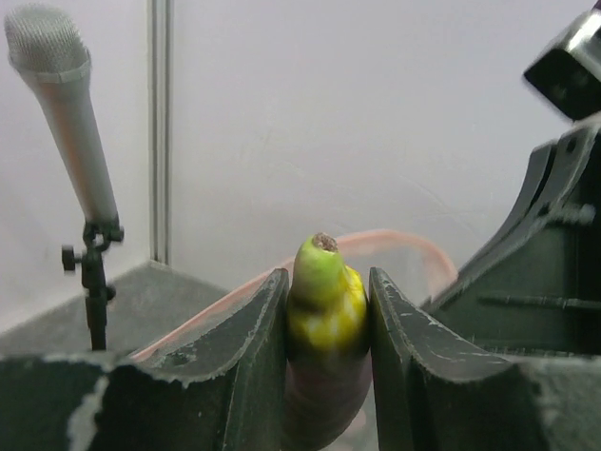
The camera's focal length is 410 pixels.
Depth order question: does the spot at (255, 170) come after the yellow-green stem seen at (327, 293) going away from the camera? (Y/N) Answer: Y.
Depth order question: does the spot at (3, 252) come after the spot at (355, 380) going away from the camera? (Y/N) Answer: Y.
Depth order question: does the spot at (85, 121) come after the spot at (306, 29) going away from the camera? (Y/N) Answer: N.
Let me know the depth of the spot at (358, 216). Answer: Roughly 65 cm.
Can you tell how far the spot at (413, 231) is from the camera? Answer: Roughly 61 cm.
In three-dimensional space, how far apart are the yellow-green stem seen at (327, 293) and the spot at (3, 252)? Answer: Roughly 64 cm.
